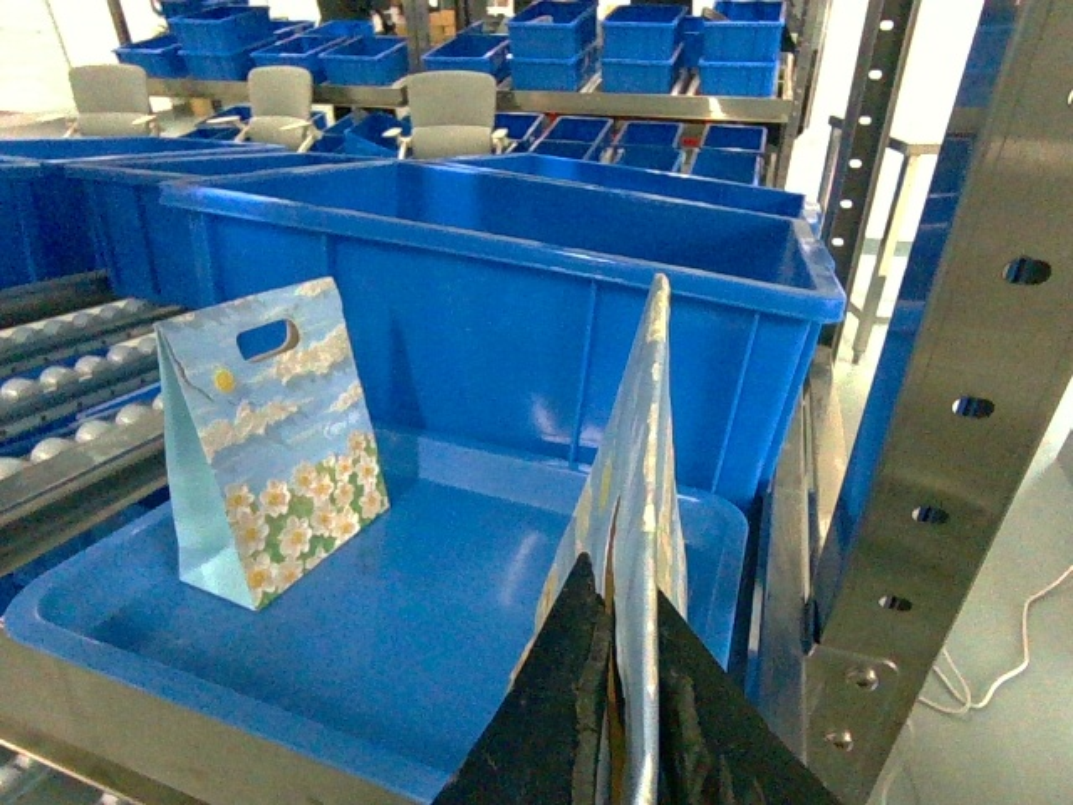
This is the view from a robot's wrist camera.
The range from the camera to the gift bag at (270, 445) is 35.5 cm.
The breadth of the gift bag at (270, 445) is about 12.0 cm.
